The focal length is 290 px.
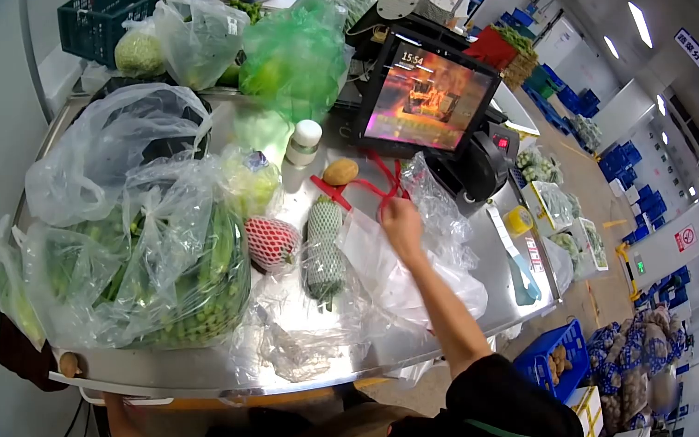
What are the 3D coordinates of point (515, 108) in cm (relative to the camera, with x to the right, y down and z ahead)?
(112.0, -74.5, 159.0)

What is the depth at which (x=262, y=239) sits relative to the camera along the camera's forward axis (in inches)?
20.01

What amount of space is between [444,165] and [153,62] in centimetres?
103.0

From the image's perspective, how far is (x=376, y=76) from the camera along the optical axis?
2.070 feet

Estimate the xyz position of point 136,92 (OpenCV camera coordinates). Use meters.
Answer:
(-0.410, -0.240, 0.393)

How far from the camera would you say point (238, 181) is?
510 mm

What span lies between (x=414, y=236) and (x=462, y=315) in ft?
0.543

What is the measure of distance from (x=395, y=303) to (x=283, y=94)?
1.982ft

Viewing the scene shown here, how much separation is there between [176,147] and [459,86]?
29.25 inches

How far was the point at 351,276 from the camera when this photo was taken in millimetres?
573

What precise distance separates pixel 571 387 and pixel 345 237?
2.131 metres

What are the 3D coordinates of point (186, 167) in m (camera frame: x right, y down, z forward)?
(-0.292, -0.092, 0.447)

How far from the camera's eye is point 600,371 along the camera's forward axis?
4.763 feet

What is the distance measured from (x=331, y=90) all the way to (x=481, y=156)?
1.796ft

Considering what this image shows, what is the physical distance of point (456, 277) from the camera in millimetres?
665

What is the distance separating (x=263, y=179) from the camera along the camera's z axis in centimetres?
53.2

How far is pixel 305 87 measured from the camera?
2.206ft

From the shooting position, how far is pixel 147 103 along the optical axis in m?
0.507
